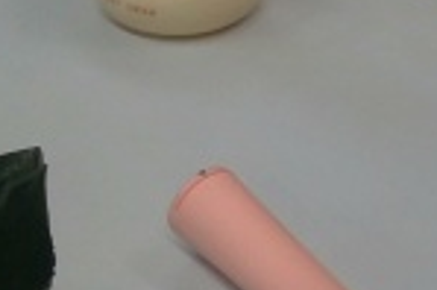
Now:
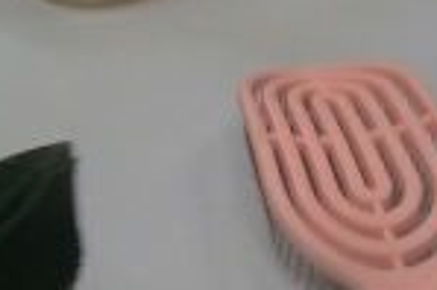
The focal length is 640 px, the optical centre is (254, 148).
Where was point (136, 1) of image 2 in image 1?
[212, 36]
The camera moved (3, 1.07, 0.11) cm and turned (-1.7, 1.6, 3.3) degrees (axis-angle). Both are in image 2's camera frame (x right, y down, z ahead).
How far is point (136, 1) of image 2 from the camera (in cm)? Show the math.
Match in image 1: (212, 36)
Lens distortion: small
Without the rotation = (212, 36) rotated by (1.7, -1.6, -3.3) degrees = (187, 19)
Parallax in x = 187 - 136 = 51 px
Pixels from centre = 187 - 254 = -67 px
Depth = (focal length × move right - pixels from centre × move ahead) / parallax = (640 × 3 - (-67) × 0.11) / 51 = (1920 - (-7.37)) / 51 = 1927.37 / 51 = 37.8 cm
